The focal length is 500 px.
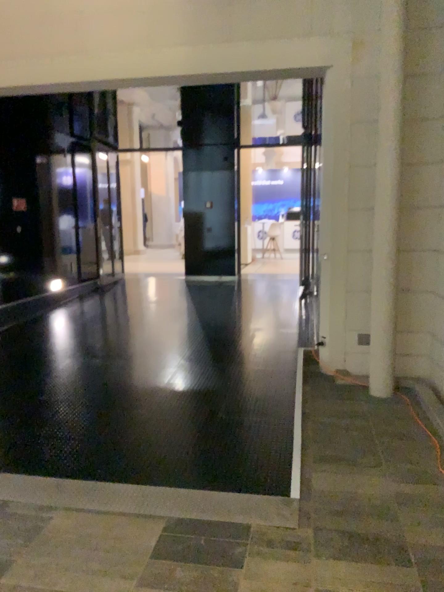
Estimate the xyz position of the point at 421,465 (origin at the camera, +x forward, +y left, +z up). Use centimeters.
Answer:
(320, -128, -112)

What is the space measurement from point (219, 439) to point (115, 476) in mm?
754

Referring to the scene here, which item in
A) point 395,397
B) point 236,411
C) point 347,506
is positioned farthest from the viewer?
point 395,397

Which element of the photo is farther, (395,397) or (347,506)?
(395,397)

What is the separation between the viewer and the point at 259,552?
237 centimetres

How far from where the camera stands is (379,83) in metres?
4.12

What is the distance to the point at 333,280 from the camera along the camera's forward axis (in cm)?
492

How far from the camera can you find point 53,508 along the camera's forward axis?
2721 mm

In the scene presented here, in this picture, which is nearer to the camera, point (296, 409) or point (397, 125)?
point (296, 409)

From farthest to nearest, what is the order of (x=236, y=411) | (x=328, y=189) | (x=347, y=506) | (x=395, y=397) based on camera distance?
1. (x=328, y=189)
2. (x=395, y=397)
3. (x=236, y=411)
4. (x=347, y=506)

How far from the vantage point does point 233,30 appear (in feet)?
15.8

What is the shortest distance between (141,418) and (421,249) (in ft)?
9.65

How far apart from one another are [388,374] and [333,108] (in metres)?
2.52

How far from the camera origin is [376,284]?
4289 millimetres

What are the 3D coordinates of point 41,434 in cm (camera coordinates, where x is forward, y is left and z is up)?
(362, 130, -106)

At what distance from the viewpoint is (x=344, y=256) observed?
482 cm

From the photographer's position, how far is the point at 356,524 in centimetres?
258

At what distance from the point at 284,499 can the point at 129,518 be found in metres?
0.85

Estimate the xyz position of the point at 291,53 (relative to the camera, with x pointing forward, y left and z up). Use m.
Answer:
(4.67, -0.66, 2.21)

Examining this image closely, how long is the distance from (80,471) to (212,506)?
0.93m

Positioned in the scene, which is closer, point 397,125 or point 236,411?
point 236,411

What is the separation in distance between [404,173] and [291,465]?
118 inches

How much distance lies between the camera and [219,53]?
4797mm
